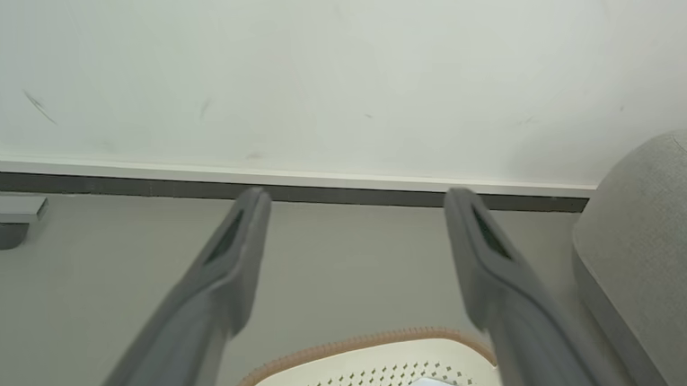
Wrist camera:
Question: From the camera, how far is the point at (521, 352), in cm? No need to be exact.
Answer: 7cm.

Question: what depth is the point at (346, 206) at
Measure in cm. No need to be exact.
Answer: 87cm.

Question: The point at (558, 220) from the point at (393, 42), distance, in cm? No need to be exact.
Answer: 53cm.

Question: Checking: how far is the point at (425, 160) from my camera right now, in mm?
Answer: 835mm.

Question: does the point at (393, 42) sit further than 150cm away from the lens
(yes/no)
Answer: No.

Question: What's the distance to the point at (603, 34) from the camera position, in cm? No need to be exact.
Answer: 71cm.

